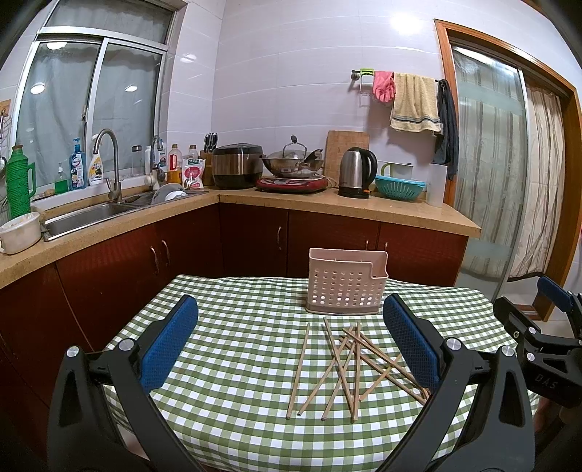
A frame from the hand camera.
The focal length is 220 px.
How much distance separates the camera from the spot at pixel (328, 61)? Answer: Somewhere near 112.1 cm.
Can you estimate how far the spot at pixel (281, 407) is from the spot at pixel (291, 42)? Answer: That's roughly 184.4 cm.
In this image, is the spot at pixel (233, 116) over 200 cm away from the camera? Return a boolean. Answer: False
Pick the nearer of the spot at pixel (307, 130) and the spot at pixel (281, 407). Answer: That's the spot at pixel (281, 407).
